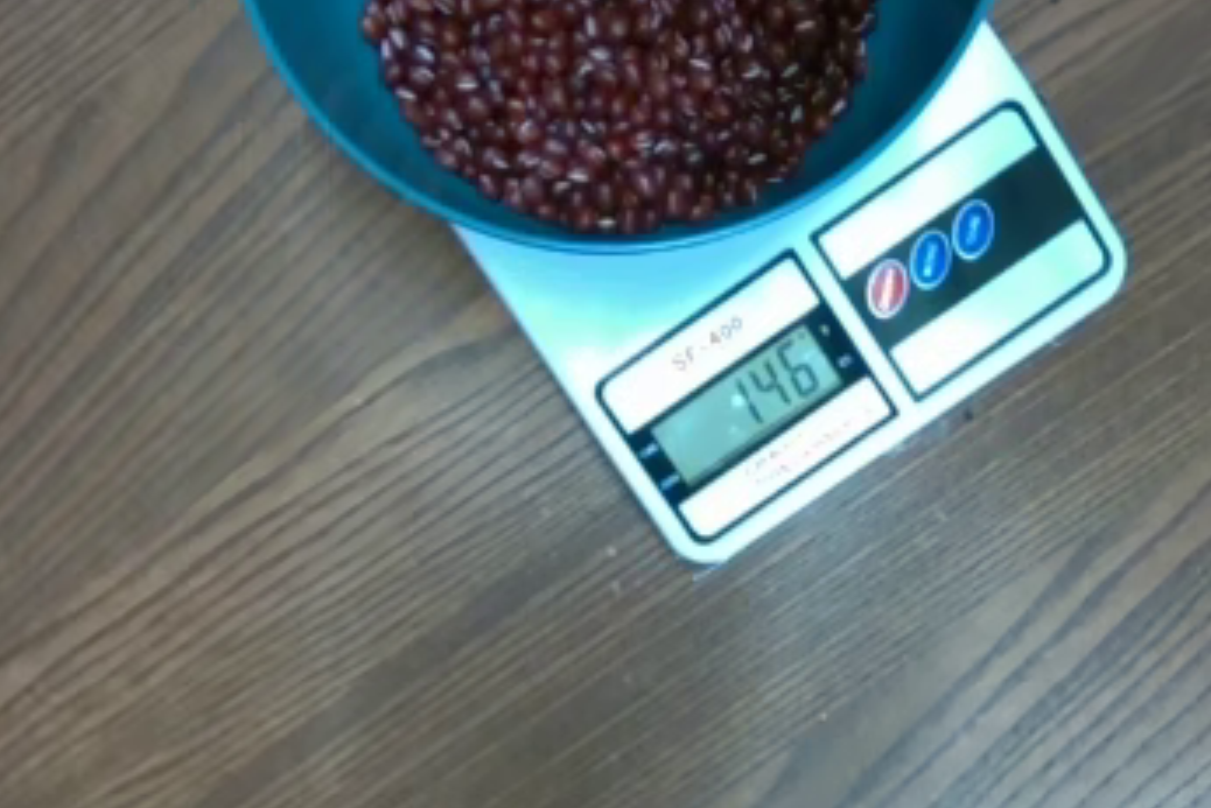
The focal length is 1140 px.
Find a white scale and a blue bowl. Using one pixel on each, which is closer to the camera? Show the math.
White scale: at (757, 355), depth ≈ 32.1 cm
Blue bowl: at (313, 57), depth ≈ 25.6 cm
Depths: 25.6 < 32.1
Answer: blue bowl
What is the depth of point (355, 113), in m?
0.26
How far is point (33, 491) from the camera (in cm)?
34.8
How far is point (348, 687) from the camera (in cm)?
34.7
